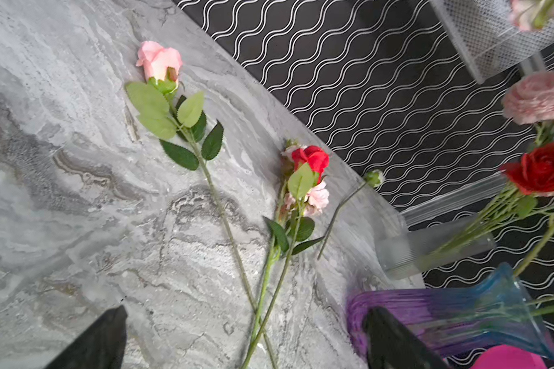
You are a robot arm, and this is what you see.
Input: Determine if the flower stem at 189,135 is positioned left of the end effector.
1) Yes
2) No
Output: 1)
Input: How far past the fingertips, in the pointing direction, is the green stem at 252,345?
1) 13.0cm
2) 21.5cm
3) 35.8cm
Output: 1)
Input: The gripper should point straight at the green stem at 252,345. How far must it move in each in-plane direction?
1) right by 0.7cm, then down by 20.1cm
2) right by 0.7cm, then up by 20.1cm
Output: 1)
Input: Do we move right or left to line up with the vase at 460,320?
1) right
2) left
Output: 1)
